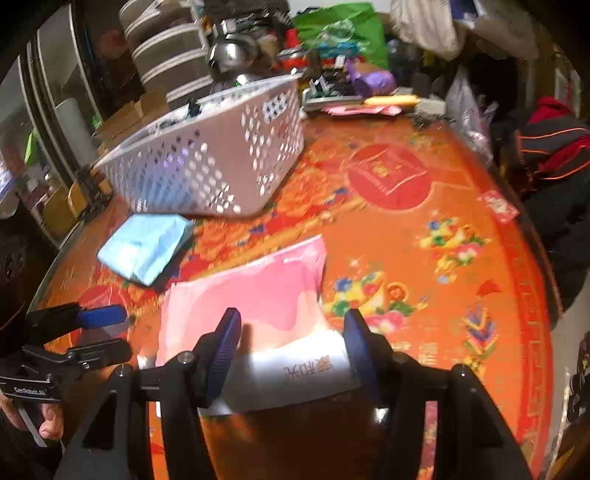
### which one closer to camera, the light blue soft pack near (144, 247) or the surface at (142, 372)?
The surface at (142, 372)

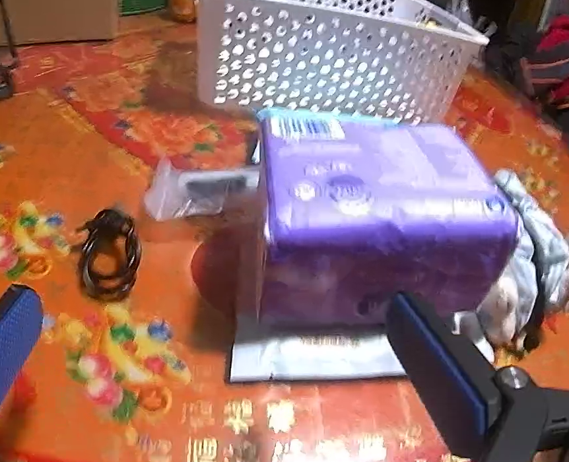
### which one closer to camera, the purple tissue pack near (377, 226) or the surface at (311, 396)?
The purple tissue pack near (377, 226)

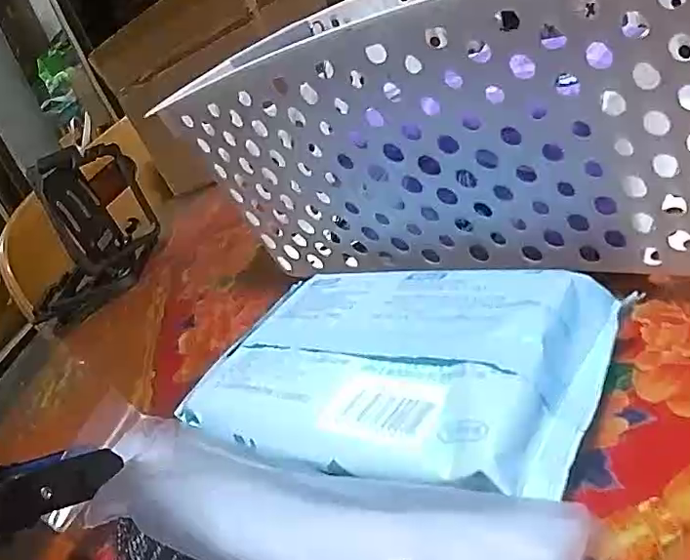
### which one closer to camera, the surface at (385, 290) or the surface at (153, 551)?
The surface at (153, 551)

